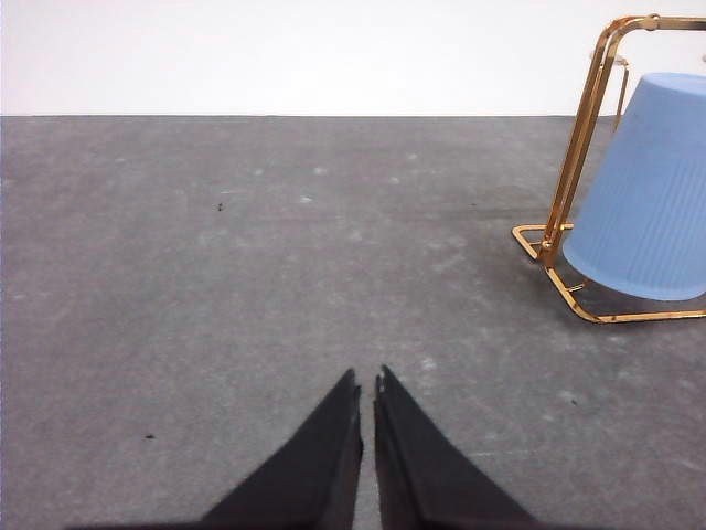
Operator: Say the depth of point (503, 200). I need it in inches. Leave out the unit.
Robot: 19.1
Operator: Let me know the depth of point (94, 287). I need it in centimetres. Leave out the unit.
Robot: 34.4
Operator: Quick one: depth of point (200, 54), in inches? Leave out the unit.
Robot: 25.2
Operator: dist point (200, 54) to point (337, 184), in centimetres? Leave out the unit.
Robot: 29.5
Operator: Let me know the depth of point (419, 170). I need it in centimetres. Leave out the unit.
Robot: 54.4
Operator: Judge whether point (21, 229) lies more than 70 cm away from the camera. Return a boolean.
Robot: false
